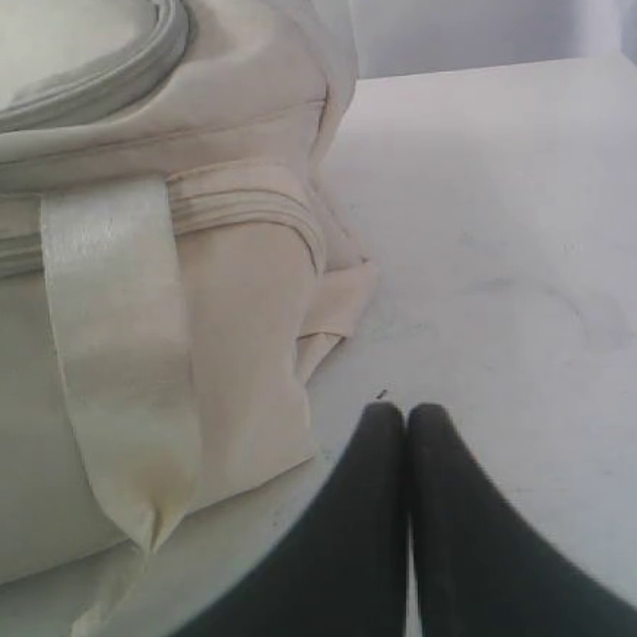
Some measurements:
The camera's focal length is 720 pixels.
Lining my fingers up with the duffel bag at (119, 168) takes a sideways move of 9.3 centimeters to the left.
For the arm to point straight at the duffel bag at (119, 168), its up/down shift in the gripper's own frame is 2.0 centimeters up.
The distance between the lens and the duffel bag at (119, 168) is 24.6 centimeters.
